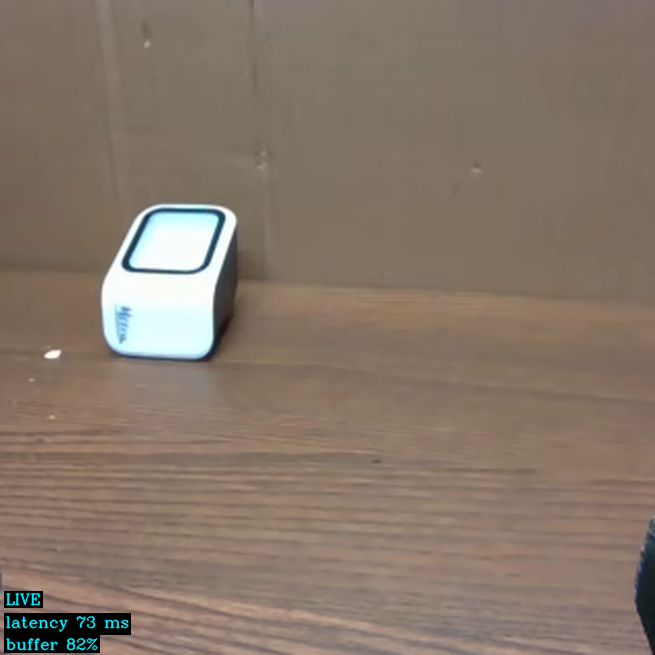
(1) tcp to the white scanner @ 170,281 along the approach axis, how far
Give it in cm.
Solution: ~39.7 cm
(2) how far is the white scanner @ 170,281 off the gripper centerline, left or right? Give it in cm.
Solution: 11.1 cm left
